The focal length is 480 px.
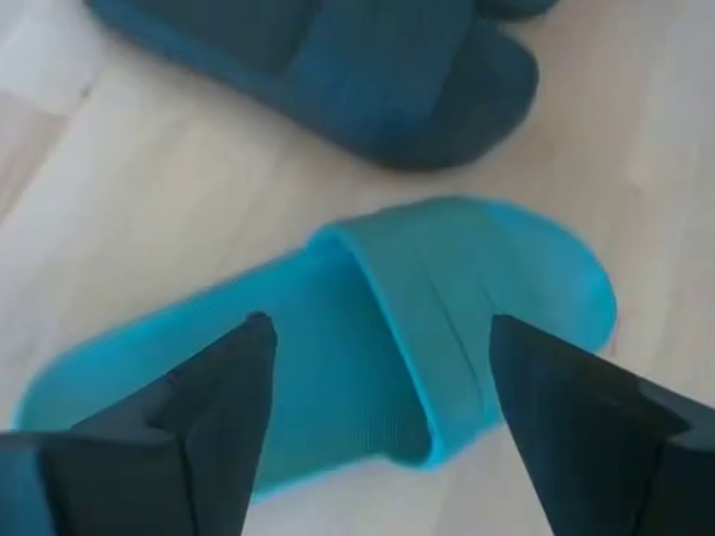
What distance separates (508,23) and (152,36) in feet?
0.607

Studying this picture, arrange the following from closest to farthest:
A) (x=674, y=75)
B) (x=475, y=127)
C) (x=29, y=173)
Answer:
(x=29, y=173)
(x=475, y=127)
(x=674, y=75)

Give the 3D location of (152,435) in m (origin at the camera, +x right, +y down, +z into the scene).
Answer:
(-0.026, 0.021, 0.059)

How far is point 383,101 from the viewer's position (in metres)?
0.212

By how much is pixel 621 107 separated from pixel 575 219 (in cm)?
8.4

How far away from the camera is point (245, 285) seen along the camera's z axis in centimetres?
20.4

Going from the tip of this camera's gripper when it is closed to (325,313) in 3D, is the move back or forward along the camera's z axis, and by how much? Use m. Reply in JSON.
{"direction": "forward", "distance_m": 0.097}

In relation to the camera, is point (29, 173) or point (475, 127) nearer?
point (29, 173)

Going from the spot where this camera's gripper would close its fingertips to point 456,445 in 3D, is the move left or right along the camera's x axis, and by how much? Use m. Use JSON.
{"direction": "right", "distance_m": 0.029}

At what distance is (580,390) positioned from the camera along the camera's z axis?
0.249 feet

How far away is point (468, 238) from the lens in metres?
0.203

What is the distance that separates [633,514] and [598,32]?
318 mm

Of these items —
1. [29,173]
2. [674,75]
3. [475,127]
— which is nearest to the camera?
[29,173]

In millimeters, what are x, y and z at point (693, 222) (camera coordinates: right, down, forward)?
(198, -27, 293)

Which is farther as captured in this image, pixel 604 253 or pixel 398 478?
pixel 604 253

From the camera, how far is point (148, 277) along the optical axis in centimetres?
20.6

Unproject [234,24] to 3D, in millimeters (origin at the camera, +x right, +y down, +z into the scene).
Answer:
(-55, -109, 213)

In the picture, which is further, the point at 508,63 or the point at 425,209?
the point at 508,63

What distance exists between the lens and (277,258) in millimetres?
217

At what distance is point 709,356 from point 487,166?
0.164 metres

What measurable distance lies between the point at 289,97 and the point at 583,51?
0.635 feet

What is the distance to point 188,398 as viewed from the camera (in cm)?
7.0

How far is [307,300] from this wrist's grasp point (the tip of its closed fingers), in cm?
10.1

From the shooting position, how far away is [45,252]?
19.7 centimetres

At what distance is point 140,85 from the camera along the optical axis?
0.729 feet

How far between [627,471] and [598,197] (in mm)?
243

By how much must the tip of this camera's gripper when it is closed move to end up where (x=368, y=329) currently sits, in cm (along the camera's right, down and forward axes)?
(-0.1, 0.8, 9.9)
